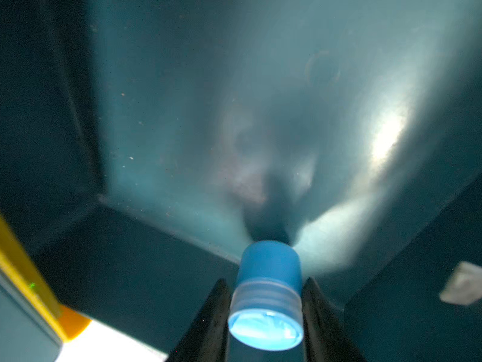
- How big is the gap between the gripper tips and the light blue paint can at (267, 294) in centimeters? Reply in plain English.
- Distance from the fingertips to the light blue paint can at (267, 294): 1.6 cm.
